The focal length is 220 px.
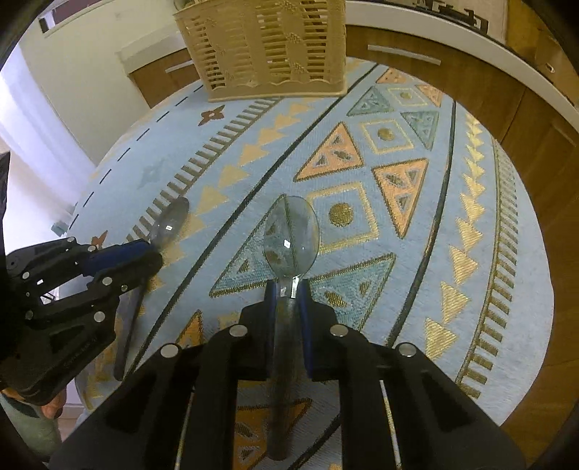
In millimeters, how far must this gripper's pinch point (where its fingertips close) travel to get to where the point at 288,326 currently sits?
18

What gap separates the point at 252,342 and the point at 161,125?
12.32 inches

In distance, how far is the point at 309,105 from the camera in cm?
21.4

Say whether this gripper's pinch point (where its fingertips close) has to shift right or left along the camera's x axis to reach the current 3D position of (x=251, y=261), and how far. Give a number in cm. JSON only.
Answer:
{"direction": "left", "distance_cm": 2.5}

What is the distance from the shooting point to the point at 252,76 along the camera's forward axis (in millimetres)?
209

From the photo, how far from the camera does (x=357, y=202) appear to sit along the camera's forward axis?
0.496 ft

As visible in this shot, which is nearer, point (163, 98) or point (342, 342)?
point (342, 342)

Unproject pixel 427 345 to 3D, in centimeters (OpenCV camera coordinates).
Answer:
(8.4, 6.6, 10.3)

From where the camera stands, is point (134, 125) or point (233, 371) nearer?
point (233, 371)

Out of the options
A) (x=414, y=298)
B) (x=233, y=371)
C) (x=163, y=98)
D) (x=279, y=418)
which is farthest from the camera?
(x=163, y=98)

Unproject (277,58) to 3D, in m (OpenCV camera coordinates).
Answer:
(-0.012, -0.190, 0.182)

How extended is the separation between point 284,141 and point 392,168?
97 millimetres

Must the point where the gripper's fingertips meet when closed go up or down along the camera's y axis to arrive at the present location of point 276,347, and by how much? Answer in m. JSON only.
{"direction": "down", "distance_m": 0.029}

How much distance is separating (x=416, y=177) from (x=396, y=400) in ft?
0.52

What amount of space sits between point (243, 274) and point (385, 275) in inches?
3.54

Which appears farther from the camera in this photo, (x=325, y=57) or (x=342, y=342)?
(x=325, y=57)

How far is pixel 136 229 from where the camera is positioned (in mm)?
172

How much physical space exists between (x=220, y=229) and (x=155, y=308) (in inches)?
3.10

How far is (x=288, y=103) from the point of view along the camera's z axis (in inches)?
8.67

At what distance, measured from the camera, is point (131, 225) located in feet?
0.58

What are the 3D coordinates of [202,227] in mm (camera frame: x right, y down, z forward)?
(-65, -6, 160)

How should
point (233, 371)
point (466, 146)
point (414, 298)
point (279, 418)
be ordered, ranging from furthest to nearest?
point (466, 146), point (414, 298), point (279, 418), point (233, 371)

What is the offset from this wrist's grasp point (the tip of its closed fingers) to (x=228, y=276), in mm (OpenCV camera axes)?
(-40, -10, 11)

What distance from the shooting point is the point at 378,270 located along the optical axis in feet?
0.42

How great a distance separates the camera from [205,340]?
12.3cm

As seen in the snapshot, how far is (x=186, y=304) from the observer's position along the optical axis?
13.5cm

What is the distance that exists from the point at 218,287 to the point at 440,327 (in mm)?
145
